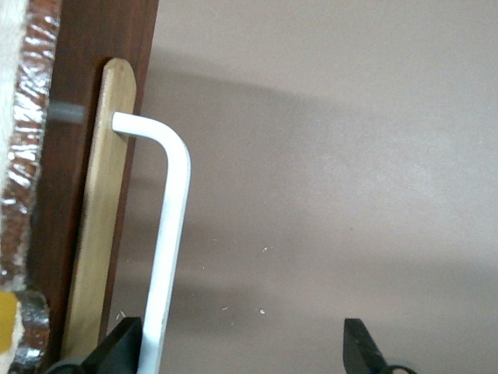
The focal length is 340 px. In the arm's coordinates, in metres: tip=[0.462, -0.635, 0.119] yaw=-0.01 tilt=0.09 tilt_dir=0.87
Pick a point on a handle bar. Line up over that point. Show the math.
Handle bar: at (170, 254)
Going straight down, the gripper lands at: (246, 283)
Gap right in the picture ≈ -0.026 m
Gap up in the picture ≈ 0.048 m
Picture right, in the arm's axes = (cos(yaw), sin(yaw)) = (cos(-0.01), sin(-0.01)) = (1.000, -0.010)
Picture up, in the arm's axes = (-sin(yaw), cos(yaw)) = (0.010, 1.000)
Move = gap right · picture right + gap up · picture up = -0.026 · (1.000, -0.010) + 0.048 · (0.010, 1.000) = (-0.026, 0.048) m
New position = tip + move = (0.462, -0.635) + (-0.026, 0.048) = (0.436, -0.587) m
Length of the move = √((-0.026)² + 0.048²) = 0.055 m
Lined up to begin with (within 0.02 m)? 0.055 ≥ 0.02, so no
